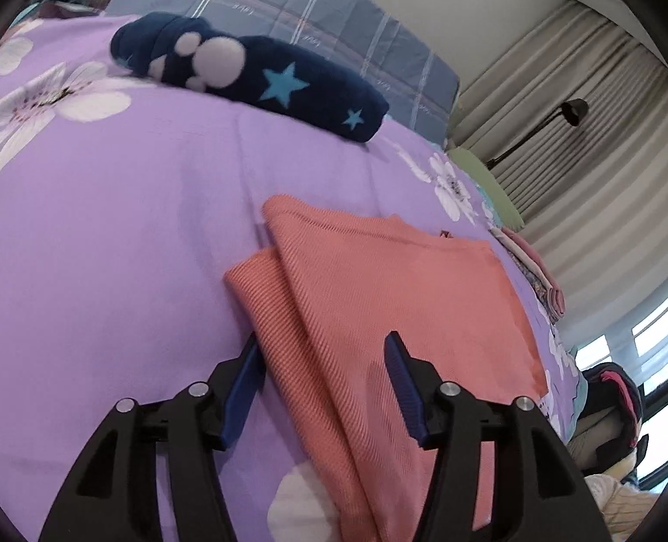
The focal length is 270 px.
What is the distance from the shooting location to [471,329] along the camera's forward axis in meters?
0.231

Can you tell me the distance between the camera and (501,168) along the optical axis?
1174 millimetres

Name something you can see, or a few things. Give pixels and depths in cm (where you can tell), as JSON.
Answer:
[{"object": "purple flowered bed sheet", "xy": [111, 248], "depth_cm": 8.8}, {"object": "blue plaid quilt", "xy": [329, 45], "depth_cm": 65.3}, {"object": "salmon ribbed cloth", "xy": [372, 292], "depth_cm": 16.5}, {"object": "lamp", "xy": [573, 109]}]

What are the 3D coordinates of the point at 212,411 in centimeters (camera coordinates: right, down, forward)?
(-3.7, 4.4, 6.9)

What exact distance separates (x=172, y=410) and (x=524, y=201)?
1492mm

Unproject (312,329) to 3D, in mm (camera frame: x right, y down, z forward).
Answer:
(-9, 25, 113)

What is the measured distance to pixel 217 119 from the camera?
0.183m

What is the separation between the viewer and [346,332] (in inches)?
5.14

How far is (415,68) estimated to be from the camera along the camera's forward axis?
889mm

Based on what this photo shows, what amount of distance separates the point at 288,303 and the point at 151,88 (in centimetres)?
25.4

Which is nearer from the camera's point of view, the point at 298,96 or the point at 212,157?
the point at 212,157

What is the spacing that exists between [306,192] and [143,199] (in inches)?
4.58

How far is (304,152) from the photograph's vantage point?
0.224 metres

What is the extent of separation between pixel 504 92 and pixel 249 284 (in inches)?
70.58

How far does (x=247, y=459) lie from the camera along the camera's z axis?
0.078m

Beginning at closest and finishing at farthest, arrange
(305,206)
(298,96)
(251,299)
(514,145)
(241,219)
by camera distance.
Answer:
1. (251,299)
2. (241,219)
3. (305,206)
4. (298,96)
5. (514,145)

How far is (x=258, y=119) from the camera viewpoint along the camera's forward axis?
0.217m

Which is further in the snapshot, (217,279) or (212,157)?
(212,157)
